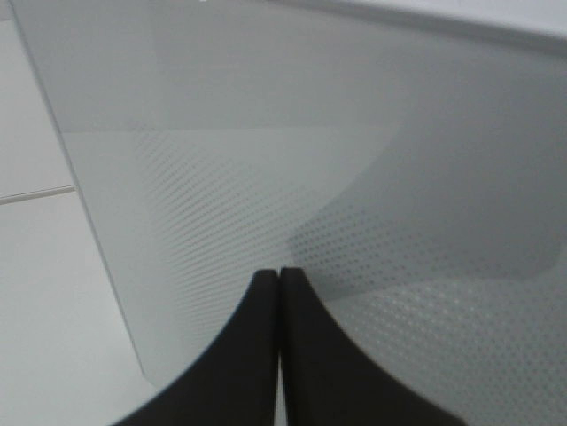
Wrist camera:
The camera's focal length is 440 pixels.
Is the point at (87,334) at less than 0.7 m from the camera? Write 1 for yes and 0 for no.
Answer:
1
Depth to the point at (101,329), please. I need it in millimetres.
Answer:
about 320 mm
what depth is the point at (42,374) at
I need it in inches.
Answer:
about 11.5 in
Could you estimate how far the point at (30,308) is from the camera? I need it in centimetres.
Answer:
about 33.6 cm
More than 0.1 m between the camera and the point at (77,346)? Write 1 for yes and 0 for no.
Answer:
1
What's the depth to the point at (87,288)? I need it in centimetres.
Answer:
about 35.0 cm
